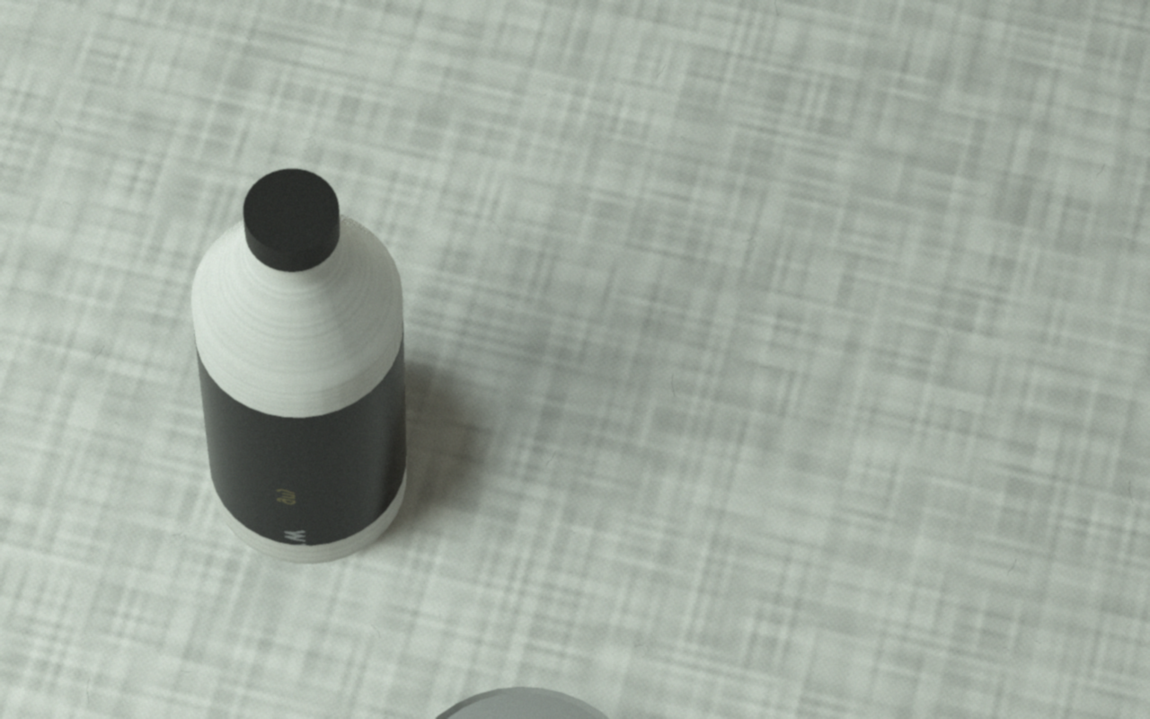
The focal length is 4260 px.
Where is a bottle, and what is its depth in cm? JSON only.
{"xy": [302, 374], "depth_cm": 135.6}
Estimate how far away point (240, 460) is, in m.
1.42
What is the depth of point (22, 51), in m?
1.57
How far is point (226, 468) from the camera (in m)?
1.43
